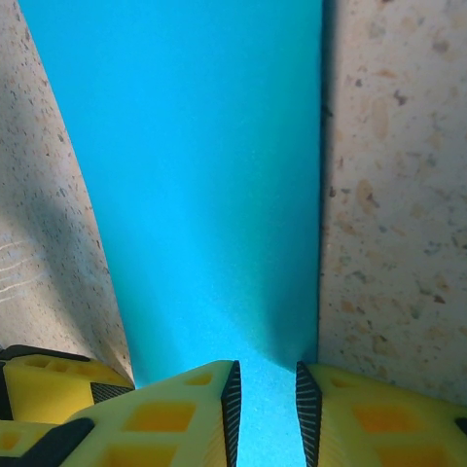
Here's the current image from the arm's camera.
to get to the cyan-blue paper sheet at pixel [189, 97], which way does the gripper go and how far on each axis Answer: left 0.8in, up 2.5in, forward 0.9in
